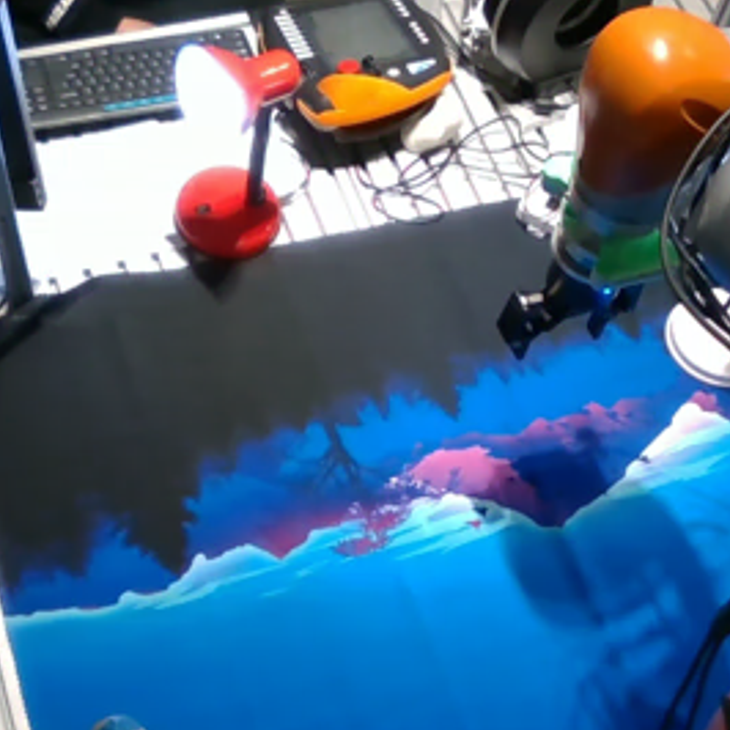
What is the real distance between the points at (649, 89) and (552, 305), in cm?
32.2
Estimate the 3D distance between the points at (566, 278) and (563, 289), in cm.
1.6
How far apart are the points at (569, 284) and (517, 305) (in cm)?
6.2
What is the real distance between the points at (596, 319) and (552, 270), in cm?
13.3
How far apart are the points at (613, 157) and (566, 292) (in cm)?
21.3
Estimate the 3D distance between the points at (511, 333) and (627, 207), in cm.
22.7
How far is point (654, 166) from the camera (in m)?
1.005
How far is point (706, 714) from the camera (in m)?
0.995
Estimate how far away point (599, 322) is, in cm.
132.5
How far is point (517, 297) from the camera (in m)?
1.238
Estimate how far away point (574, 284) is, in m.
1.197
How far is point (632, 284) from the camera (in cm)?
126.5
